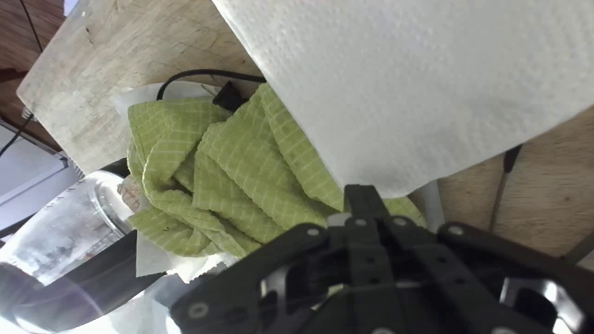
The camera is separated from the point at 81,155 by 573 millimeters.
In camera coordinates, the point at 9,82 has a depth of 2334 millimeters.
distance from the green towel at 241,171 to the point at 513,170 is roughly 219 millimeters
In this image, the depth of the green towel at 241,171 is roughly 299 millimeters.
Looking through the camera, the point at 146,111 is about 353 millimeters away.
